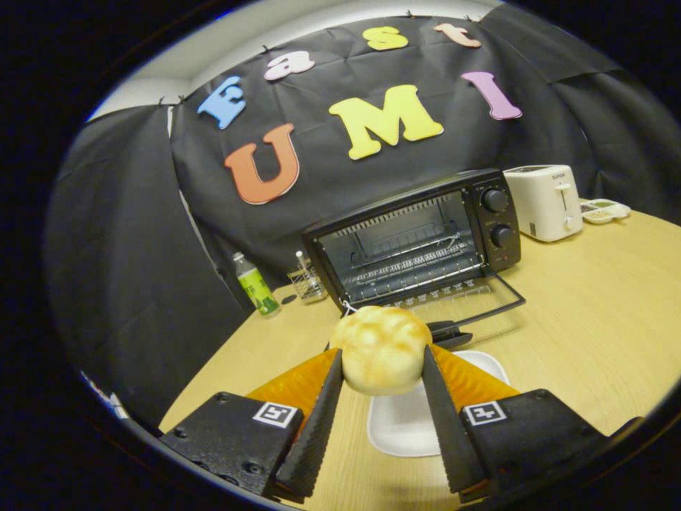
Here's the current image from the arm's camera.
The real-world distance between pixel [386, 323] and the white pop-up toaster at pixel [547, 202] is approximately 16.0 inches.
As the crow flies, pixel [207, 182] to the black toaster oven at pixel [413, 238] is 34.8 inches.
From the viewpoint of this photo, the white pop-up toaster at pixel [547, 202] is 11.0 inches away.
The white rectangular plate at pixel [406, 419] and pixel [465, 167] sit about 31.1 inches from each other.
The z-distance from the camera to the white rectangular plate at pixel [406, 419] is 6.1 inches.
Along the camera's viewing axis, the black toaster oven at pixel [413, 238] is 21.4 inches out.
